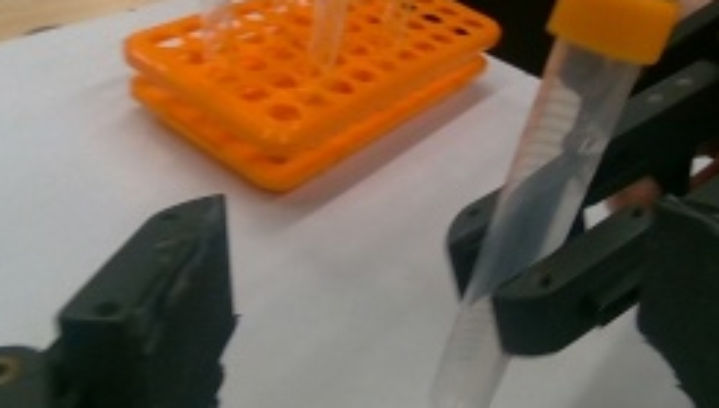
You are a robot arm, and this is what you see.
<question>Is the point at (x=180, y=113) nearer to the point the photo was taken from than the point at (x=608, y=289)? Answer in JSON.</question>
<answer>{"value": false}</answer>
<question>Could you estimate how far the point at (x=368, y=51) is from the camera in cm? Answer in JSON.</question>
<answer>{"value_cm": 39.8}</answer>
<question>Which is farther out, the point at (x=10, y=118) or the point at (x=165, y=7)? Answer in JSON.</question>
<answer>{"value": "point at (x=165, y=7)"}</answer>
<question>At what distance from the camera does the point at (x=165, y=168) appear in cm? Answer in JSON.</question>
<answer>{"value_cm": 35.2}</answer>
